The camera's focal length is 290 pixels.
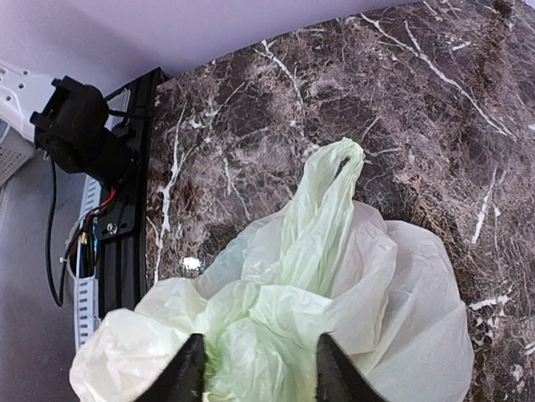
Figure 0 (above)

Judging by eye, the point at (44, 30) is 0.33m from the camera.
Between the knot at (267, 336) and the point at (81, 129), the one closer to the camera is the knot at (267, 336).
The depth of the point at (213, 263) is 0.27m.
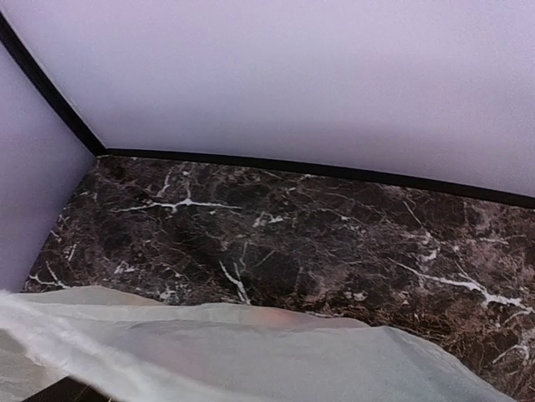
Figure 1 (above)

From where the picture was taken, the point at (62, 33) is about 0.38m away.
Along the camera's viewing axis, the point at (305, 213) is 0.40m out.
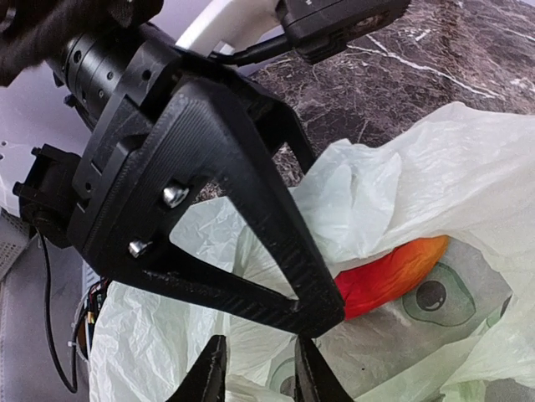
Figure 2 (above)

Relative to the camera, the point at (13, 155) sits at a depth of 0.21m.
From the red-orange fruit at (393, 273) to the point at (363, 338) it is 0.05m.
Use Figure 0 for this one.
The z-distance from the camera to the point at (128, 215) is 0.32m.
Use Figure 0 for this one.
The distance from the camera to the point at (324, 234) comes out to 0.13m.
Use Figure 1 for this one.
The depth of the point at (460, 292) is 0.28m.
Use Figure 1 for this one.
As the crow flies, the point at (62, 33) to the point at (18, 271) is 0.53m.
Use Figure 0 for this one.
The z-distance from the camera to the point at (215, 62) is 0.41m.
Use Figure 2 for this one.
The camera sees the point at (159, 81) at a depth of 0.07m.
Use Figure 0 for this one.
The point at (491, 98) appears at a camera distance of 0.24m.
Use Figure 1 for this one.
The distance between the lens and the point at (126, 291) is 0.40m.
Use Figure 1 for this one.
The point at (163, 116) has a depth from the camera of 0.50m.
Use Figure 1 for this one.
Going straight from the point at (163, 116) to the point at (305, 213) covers 0.32m.
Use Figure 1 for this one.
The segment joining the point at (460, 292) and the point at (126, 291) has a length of 0.47m.
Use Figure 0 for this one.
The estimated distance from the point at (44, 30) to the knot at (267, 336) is 0.56m.
